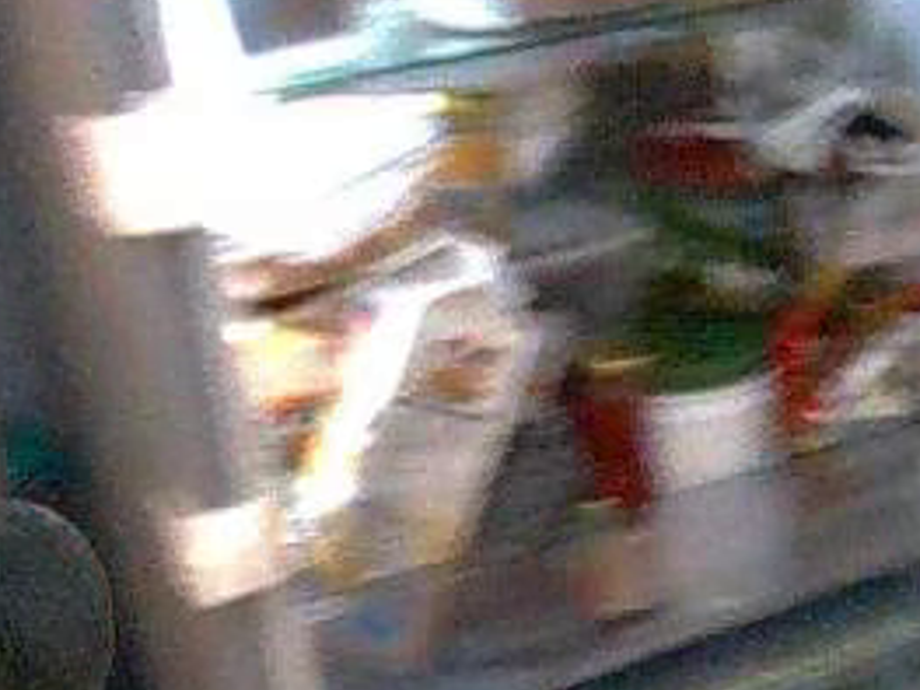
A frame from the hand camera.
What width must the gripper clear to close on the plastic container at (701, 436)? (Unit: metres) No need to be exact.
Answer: about 0.05 m
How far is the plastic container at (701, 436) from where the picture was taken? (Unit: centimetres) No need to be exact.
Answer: about 76 cm
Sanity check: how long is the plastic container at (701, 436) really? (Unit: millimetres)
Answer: about 72 mm
